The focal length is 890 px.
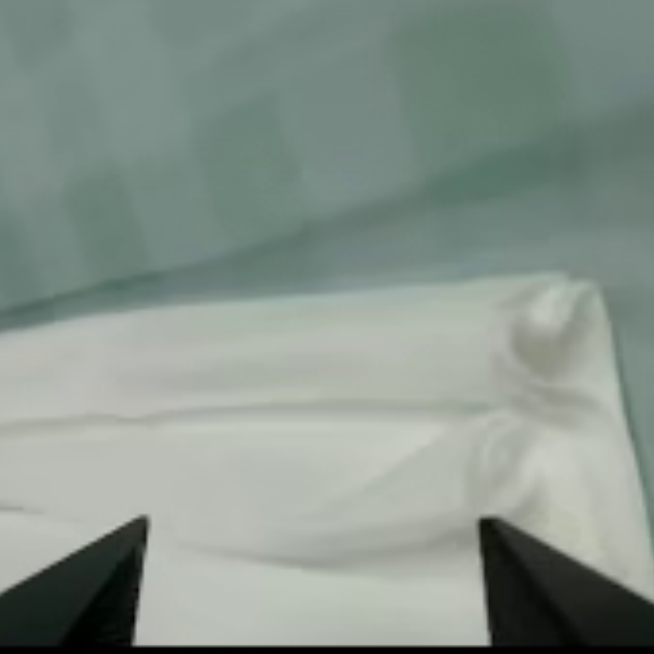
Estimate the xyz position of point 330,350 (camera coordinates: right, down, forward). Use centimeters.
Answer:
(0.1, 0.7, 24.7)

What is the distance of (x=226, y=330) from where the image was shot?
10.97 inches

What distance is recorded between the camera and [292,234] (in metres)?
0.24

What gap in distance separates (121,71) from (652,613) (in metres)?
0.21

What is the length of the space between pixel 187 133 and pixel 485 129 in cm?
9.9

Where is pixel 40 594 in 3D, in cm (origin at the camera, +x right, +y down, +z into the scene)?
(-4.8, 4.5, 14.6)

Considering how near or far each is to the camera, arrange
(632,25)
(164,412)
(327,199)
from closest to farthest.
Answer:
(632,25) < (327,199) < (164,412)

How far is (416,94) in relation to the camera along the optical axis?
19.8 centimetres

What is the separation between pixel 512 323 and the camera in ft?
0.66

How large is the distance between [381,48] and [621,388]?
0.300 ft

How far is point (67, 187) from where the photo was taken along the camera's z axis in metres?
0.31

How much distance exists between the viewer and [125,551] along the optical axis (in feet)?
0.56

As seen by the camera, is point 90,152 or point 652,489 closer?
point 652,489

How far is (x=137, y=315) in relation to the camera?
31.1cm

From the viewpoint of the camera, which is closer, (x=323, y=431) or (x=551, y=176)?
(x=551, y=176)

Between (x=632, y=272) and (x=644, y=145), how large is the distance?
2.6cm

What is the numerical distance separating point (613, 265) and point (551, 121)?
0.03 metres

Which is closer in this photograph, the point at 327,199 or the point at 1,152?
the point at 327,199

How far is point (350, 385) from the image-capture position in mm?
249

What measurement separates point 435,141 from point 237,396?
122 mm

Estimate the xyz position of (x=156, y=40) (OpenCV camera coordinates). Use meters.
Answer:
(-0.047, -0.079, 0.248)

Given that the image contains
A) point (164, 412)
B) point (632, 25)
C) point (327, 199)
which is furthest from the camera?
point (164, 412)

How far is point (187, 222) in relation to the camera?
272 millimetres
